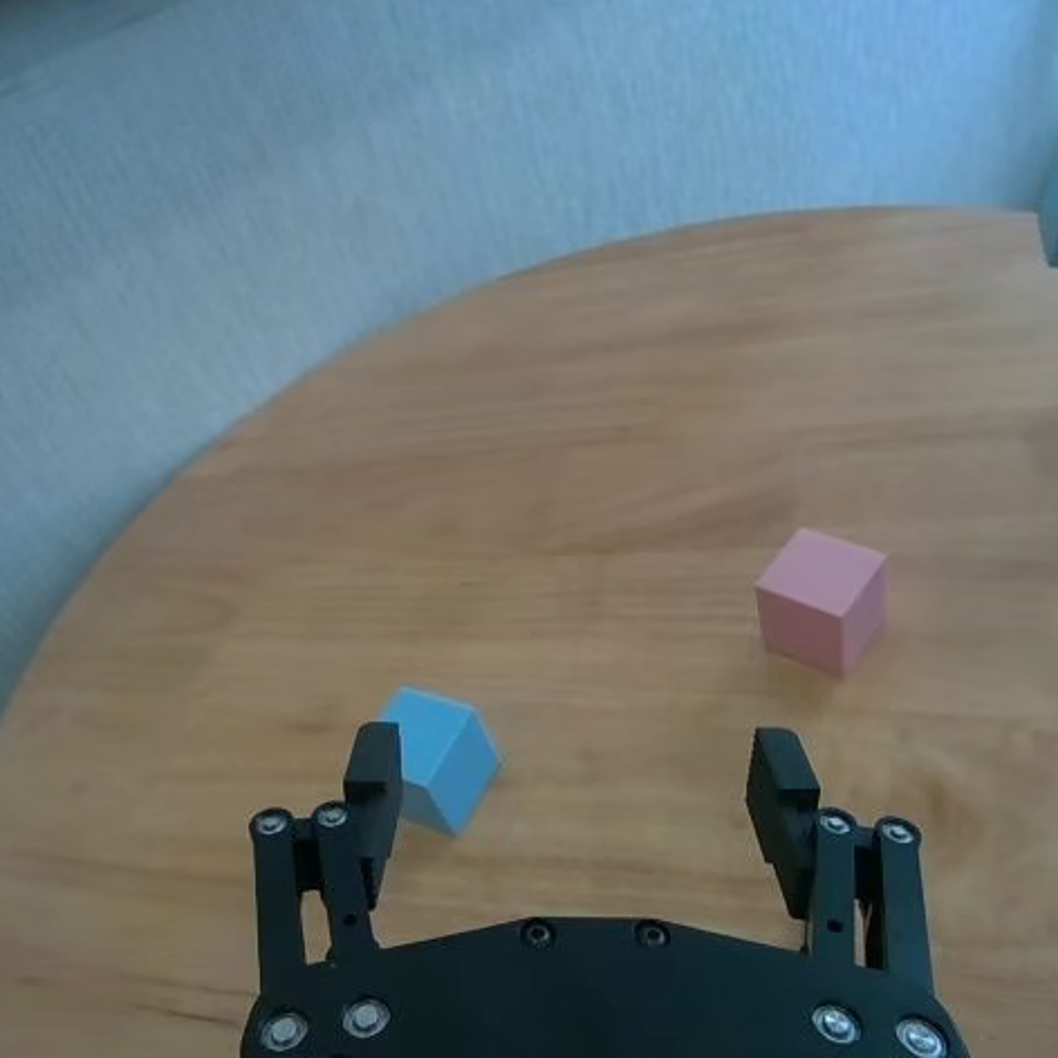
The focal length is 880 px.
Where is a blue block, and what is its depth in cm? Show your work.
Pixel: (449, 754)
Endpoints: (412, 821), (454, 702)
Size in pixels = sqrt((454 - 412)^2 + (821 - 702)^2) = 126 px
Physical size ≈ 4.0 cm
Depth = focal length * physical size / size in pixels = 880 * 4.0 / 126 = 27.9 cm
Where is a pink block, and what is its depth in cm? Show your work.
Pixel: (823, 588)
Endpoints: (762, 576), (881, 624)
Size in pixels = sqrt((881 - 762)^2 + (624 - 576)^2) = 128 px
Physical size ≈ 4.3 cm
Depth = focal length * physical size / size in pixels = 880 * 4.3 / 128 = 29.6 cm
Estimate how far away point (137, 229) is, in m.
0.468
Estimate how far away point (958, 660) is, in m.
0.276
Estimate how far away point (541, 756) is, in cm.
29.3
